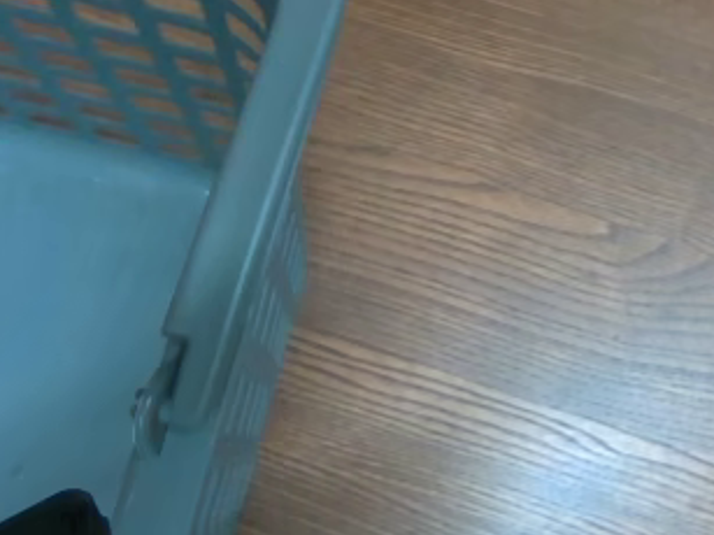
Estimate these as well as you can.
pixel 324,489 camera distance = 438 mm
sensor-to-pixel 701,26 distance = 487 mm
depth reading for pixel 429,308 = 457 mm
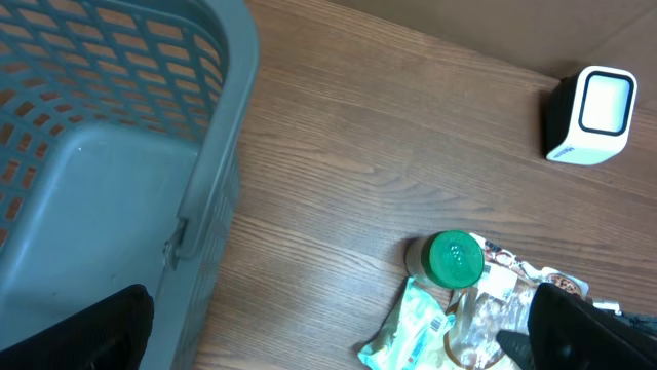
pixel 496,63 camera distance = 550 mm
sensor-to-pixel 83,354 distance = 67 mm
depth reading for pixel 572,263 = 479 mm
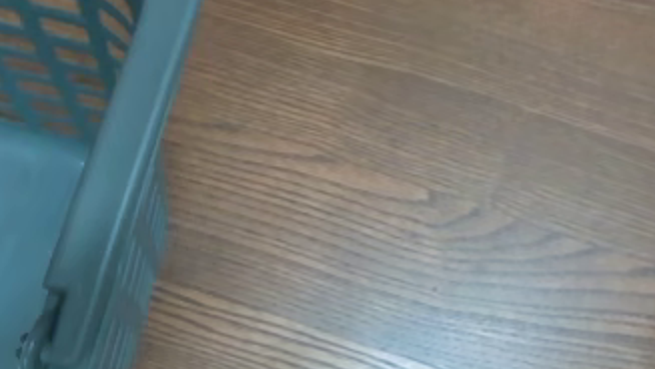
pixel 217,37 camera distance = 505 mm
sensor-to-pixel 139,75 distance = 186 mm
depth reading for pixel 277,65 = 502 mm
